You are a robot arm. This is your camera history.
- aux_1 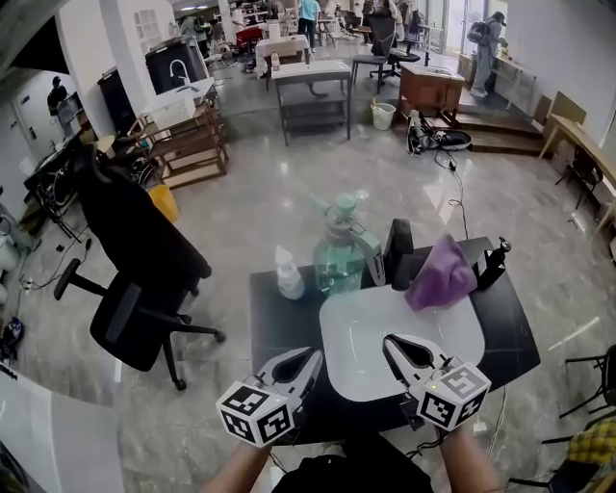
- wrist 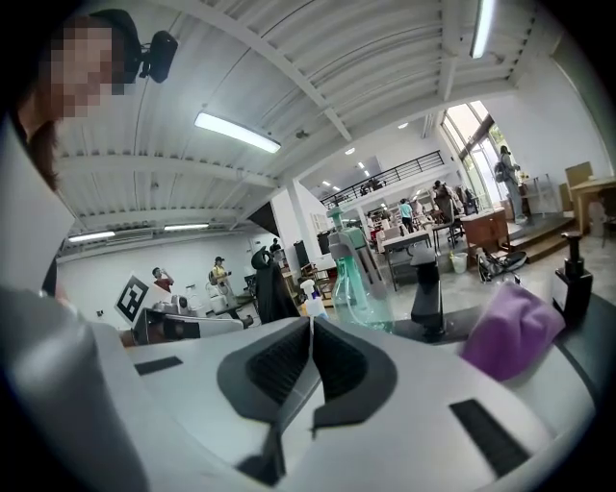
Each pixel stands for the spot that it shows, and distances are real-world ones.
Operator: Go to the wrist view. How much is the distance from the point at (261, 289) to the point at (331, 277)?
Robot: 1.85 meters
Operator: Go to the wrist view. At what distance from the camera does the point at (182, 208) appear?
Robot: 2.75 meters
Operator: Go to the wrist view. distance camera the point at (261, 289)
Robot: 1.15 meters
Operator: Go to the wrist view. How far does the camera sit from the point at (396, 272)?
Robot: 2.20 meters
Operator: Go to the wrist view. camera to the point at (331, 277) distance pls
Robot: 2.78 meters
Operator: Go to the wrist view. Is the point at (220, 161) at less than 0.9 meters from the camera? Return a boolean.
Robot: False
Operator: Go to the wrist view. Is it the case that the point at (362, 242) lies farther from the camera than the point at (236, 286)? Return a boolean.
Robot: False
